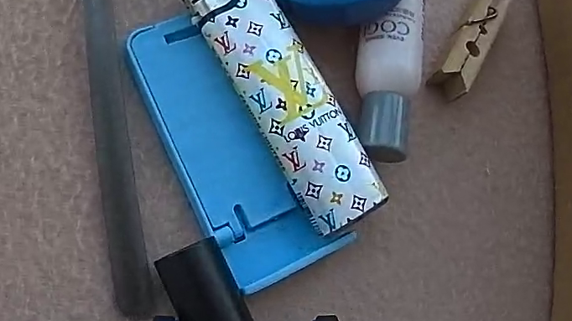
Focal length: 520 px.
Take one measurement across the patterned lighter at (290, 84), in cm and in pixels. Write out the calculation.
True span: about 2.2 cm
Endpoints: (247, 110), (317, 69)
Span in pixels = sqrt((317 - 247)^2 + (110 - 69)^2) = 81 px
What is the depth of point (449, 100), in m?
0.157
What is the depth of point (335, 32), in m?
0.150
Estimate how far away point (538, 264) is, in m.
0.158
